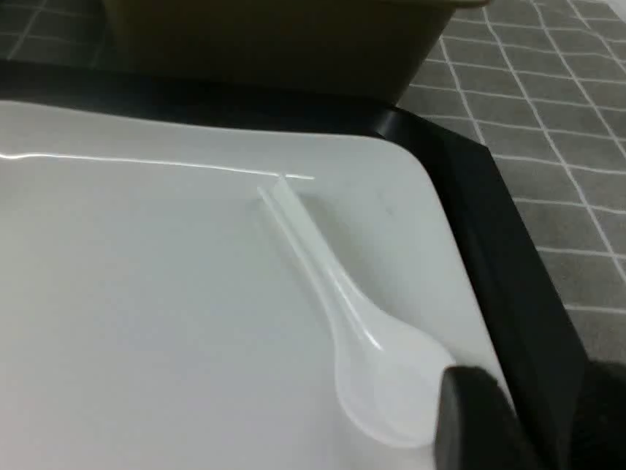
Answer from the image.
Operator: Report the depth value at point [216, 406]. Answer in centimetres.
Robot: 23.3 cm
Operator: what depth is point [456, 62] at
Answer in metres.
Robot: 0.488 m
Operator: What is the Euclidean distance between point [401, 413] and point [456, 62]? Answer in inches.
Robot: 12.6 in
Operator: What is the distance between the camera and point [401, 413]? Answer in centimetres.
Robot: 24.3 cm
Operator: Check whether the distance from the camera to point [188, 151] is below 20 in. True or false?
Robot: True
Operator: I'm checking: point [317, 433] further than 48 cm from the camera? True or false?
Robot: False
